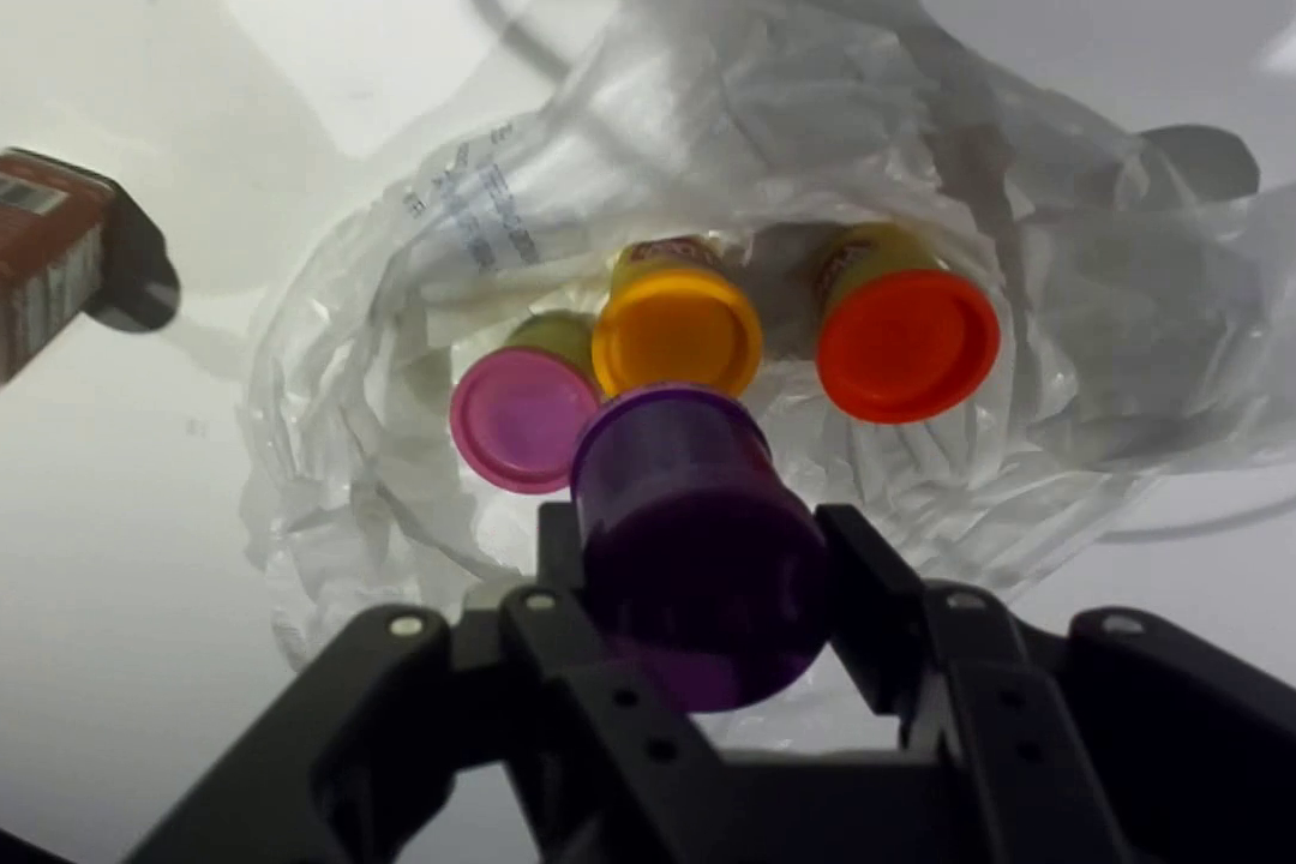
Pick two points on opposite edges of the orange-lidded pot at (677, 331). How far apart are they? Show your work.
Real span: about 4.8 cm
Opposite edges: (597, 323), (760, 323)
Span in pixels = 760 - 597 = 163 px
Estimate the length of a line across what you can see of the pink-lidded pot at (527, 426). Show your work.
Real span: about 6.2 cm
Opposite edges: (490, 481), (565, 310)
Span in pixels = sqrt((565 - 490)^2 + (481 - 310)^2) = 187 px
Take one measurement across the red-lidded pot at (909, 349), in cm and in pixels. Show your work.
Real span: about 5.0 cm
Opposite edges: (838, 407), (949, 269)
Span in pixels = sqrt((949 - 838)^2 + (407 - 269)^2) = 177 px
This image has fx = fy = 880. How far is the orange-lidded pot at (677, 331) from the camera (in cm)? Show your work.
Depth = focal length * real span / span in pixels = 880 * 4.8 / 163 = 25.9 cm
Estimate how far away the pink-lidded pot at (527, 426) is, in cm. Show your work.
Depth = focal length * real span / span in pixels = 880 * 6.2 / 187 = 29.2 cm
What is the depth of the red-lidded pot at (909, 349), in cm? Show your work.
Depth = focal length * real span / span in pixels = 880 * 5.0 / 177 = 24.9 cm
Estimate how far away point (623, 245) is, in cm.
27.3
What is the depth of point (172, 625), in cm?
45.2
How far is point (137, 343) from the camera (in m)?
0.35
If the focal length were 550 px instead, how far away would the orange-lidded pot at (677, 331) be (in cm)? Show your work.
Depth = focal length * real span / span in pixels = 550 * 4.8 / 163 = 16.2 cm
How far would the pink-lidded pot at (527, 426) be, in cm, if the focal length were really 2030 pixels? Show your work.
Depth = focal length * real span / span in pixels = 2030 * 6.2 / 187 = 67.3 cm
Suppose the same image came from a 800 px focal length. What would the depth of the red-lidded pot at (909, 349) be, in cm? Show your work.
Depth = focal length * real span / span in pixels = 800 * 5.0 / 177 = 22.6 cm
